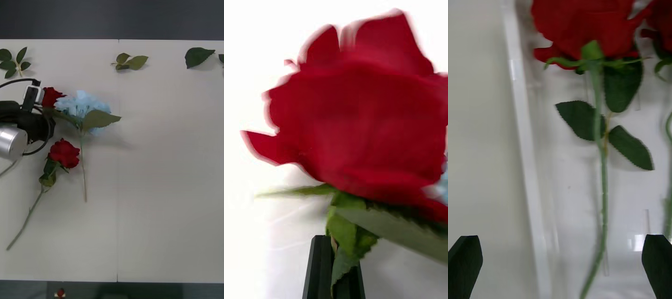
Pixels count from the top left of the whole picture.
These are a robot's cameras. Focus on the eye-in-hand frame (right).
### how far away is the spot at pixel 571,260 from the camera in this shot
roughly 20.4 centimetres

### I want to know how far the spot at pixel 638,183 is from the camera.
roughly 18.7 centimetres

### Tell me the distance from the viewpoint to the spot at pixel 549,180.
roughly 19.8 centimetres

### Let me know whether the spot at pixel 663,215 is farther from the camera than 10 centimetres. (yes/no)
yes

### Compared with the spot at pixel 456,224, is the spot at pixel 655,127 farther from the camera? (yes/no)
no

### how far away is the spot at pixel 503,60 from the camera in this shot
roughly 19.9 centimetres

